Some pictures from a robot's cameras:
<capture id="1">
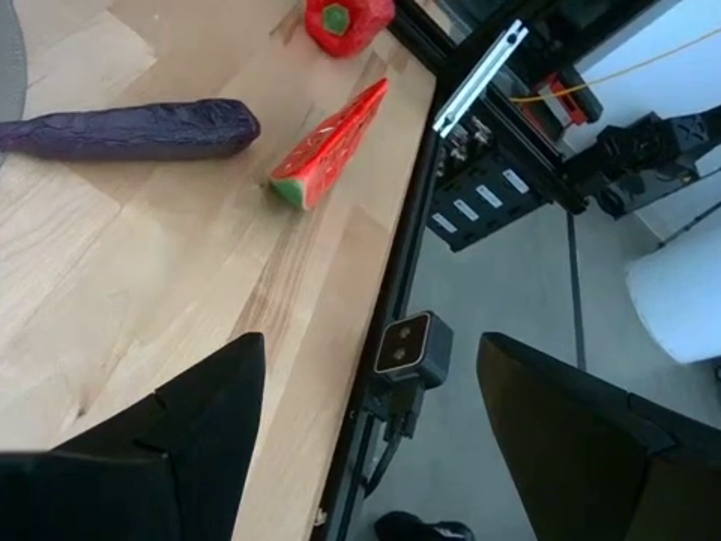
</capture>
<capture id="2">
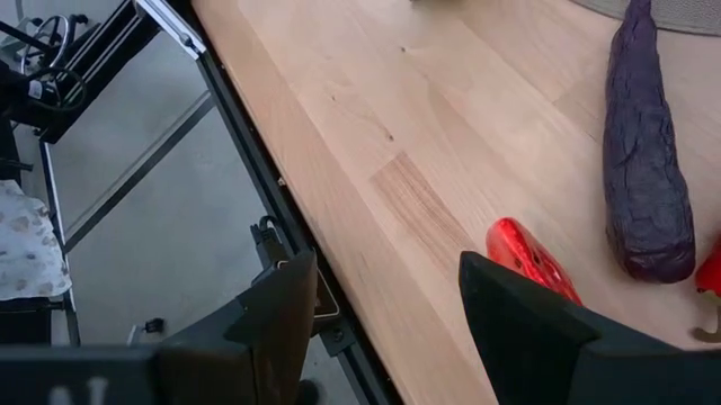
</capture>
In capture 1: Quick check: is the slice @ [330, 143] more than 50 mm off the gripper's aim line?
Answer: No
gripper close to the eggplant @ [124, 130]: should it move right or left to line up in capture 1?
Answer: Left
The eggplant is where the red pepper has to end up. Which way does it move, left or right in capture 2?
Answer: Right
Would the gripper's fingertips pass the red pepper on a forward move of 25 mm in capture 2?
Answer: No
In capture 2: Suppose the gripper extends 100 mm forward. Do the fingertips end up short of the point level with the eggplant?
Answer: No
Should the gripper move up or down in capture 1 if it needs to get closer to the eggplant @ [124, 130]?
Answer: Up
